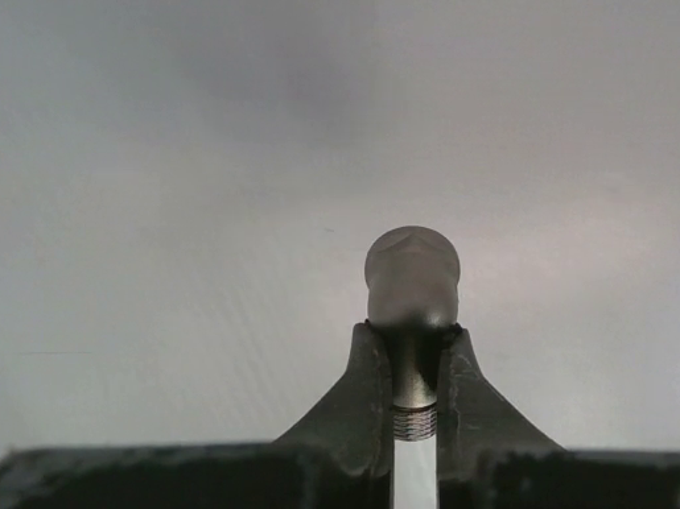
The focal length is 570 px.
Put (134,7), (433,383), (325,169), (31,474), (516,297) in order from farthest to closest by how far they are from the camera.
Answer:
(516,297)
(325,169)
(134,7)
(433,383)
(31,474)

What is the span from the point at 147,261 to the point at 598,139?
0.162 meters

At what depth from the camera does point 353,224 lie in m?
0.201

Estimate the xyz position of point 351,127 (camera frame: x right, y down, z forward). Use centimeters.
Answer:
(0.5, -4.1, 18.6)

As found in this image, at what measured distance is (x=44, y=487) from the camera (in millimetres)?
35

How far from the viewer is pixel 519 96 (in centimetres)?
18.4

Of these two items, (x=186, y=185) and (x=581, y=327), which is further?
(x=581, y=327)

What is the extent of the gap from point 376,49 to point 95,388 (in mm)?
160

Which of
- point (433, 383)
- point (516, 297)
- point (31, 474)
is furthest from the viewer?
point (516, 297)

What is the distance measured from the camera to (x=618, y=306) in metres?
0.224

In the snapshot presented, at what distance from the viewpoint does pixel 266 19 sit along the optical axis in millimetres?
171

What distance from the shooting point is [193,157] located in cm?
18.8

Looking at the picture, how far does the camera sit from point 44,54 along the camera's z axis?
0.173 meters

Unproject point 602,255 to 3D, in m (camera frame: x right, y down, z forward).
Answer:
(0.105, 0.000, 0.213)

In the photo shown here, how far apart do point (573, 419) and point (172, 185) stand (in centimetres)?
20.0

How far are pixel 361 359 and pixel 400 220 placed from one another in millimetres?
95

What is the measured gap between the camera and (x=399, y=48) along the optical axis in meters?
0.176

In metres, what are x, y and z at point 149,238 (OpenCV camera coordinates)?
(-0.062, -0.005, 0.199)

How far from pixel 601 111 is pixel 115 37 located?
0.505 feet

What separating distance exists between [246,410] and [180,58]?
0.135 m

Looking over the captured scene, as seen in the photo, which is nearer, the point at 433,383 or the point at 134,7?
the point at 433,383

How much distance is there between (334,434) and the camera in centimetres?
7.9

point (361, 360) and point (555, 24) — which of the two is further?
point (555, 24)
